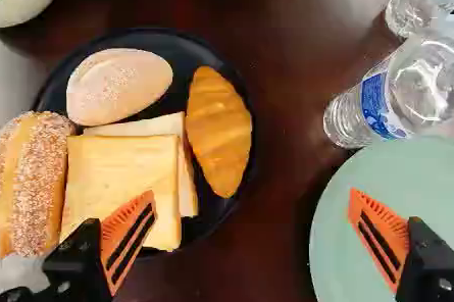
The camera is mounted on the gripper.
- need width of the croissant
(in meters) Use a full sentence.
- In reality, the croissant is 0.063 m wide.
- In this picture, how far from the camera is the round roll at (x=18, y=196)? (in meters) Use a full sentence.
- The estimated depth of the round roll at (x=18, y=196) from the camera is 0.199 m.
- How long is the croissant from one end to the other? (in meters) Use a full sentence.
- The longest side of the croissant is approximately 0.127 m.
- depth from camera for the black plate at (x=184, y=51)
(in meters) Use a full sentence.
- The black plate at (x=184, y=51) lies at roughly 0.286 m from the camera.
